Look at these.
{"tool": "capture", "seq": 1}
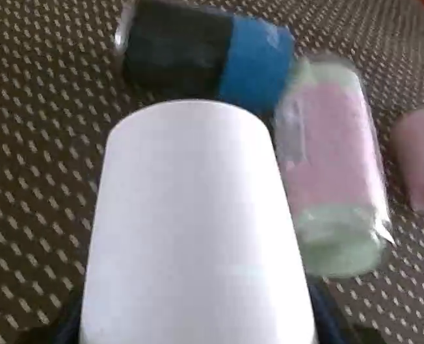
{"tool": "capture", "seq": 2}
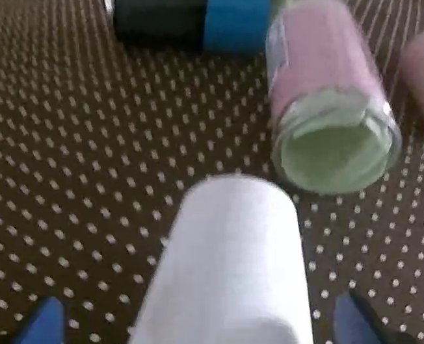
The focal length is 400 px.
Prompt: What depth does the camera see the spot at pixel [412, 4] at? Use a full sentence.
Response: The spot at pixel [412, 4] has a depth from the camera of 43 cm.

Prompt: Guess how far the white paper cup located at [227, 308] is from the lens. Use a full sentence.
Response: The white paper cup located at [227, 308] appears at a camera distance of 11 cm.

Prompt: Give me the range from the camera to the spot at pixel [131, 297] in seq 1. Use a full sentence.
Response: The z-distance from the camera to the spot at pixel [131, 297] in seq 1 is 8 cm.

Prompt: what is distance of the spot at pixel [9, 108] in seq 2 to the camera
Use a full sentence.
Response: In camera coordinates, the spot at pixel [9, 108] in seq 2 has a depth of 24 cm.

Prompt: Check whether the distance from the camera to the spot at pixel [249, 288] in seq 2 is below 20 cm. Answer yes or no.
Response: Yes

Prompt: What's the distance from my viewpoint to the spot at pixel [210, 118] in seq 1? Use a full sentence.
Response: The photo places the spot at pixel [210, 118] in seq 1 at a depth of 11 cm.

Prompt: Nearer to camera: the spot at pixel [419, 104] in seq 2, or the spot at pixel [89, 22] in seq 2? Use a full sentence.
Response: Comparing the spot at pixel [419, 104] in seq 2 with the spot at pixel [89, 22] in seq 2, the nearer to the camera is the spot at pixel [419, 104] in seq 2.

